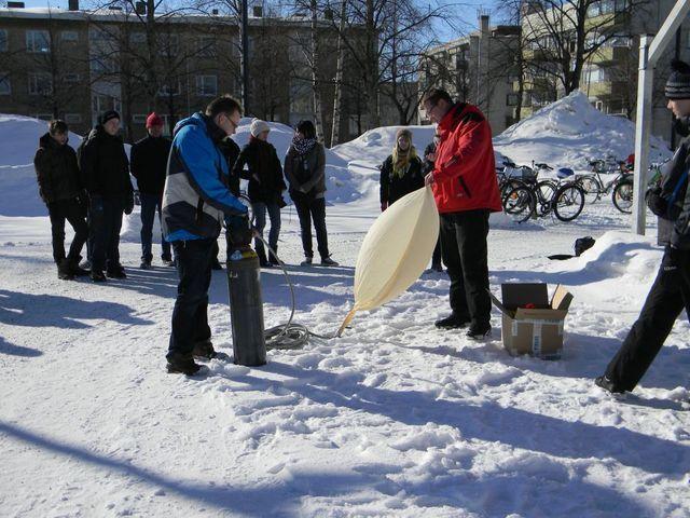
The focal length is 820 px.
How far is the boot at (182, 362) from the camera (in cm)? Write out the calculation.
Opposite edges: (166, 362), (203, 367)
Physical size ≈ 23.8 cm
Size in pixels = √((203 − 166)² + (367 − 362)²) = 37 px
Distance from the camera = focal length × physical size ÷ size in pixels = 820 × 23.8 ÷ 37 = 527.5 cm
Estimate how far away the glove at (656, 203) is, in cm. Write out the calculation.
Opposite edges: (649, 187), (664, 217)
Physical size ≈ 19.0 cm
Size in pixels = √((664 − 649)² + (217 − 187)²) = 34 px
Distance from the camera = focal length × physical size ÷ size in pixels = 820 × 19.0 ÷ 34 = 458.2 cm
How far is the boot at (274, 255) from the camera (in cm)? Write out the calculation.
Opposite edges: (270, 245), (276, 266)
Physical size ≈ 25.0 cm
Size in pixels = √((276 − 270)² + (266 − 245)²) = 22 px
Distance from the camera = focal length × physical size ÷ size in pixels = 820 × 25.0 ÷ 22 = 931.8 cm
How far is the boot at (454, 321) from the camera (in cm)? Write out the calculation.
Opposite edges: (434, 323), (470, 320)
Physical size ≈ 27.7 cm
Size in pixels = √((470 − 434)² + (323 − 320)²) = 36 px
Distance from the camera = focal length × physical size ÷ size in pixels = 820 × 27.7 ÷ 36 = 630.9 cm
